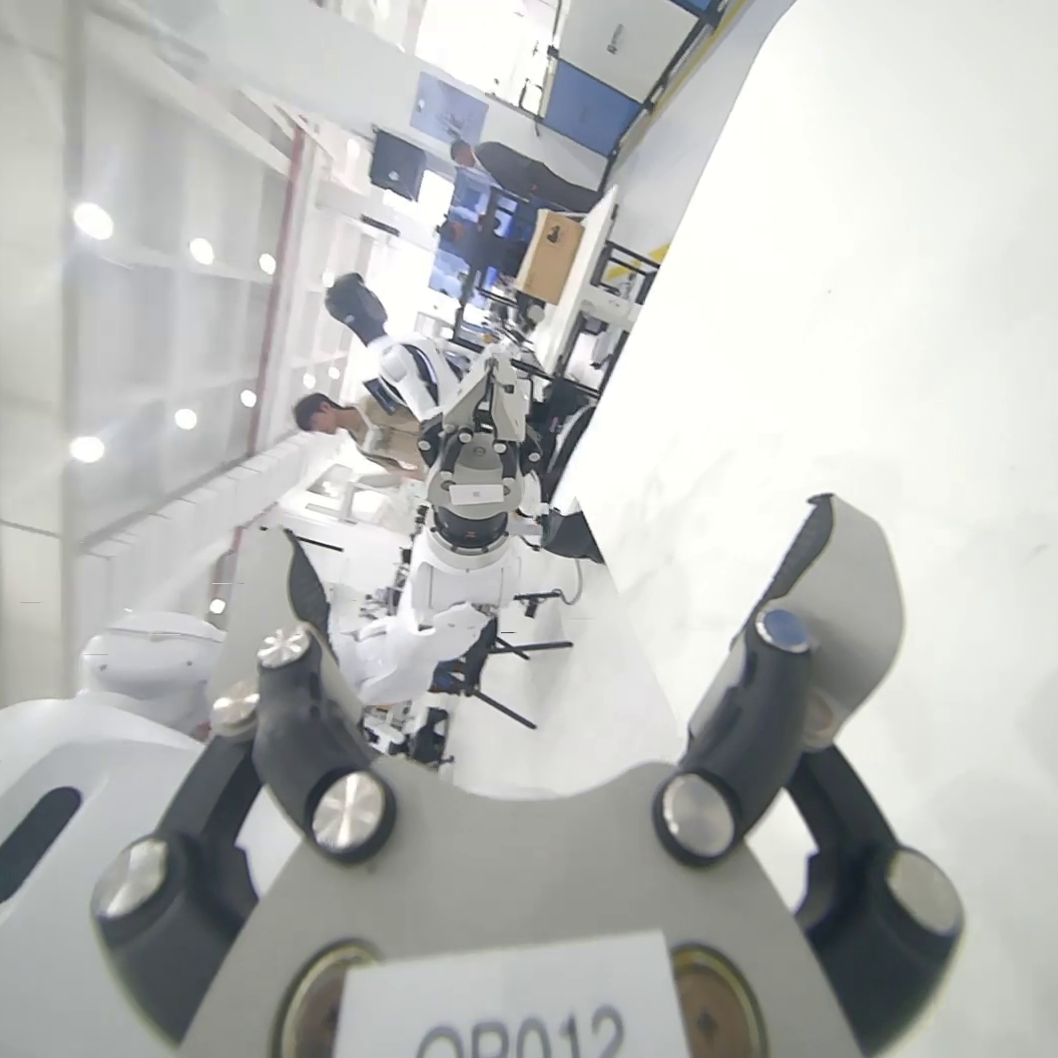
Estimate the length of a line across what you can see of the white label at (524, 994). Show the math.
Real span ≈ 3.2 cm
Edges: (343, 994), (675, 994)
Span in pixels = 675 - 343 = 332 px
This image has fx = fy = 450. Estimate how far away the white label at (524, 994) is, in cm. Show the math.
Depth = focal length · real span / span in pixels = 450 · 3.2 / 332 = 4.3 cm
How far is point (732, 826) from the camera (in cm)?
5.5
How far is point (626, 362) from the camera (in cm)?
61.9
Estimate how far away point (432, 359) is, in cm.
154.0
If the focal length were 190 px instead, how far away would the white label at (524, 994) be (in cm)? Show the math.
Depth = focal length · real span / span in pixels = 190 · 3.2 / 332 = 1.8 cm
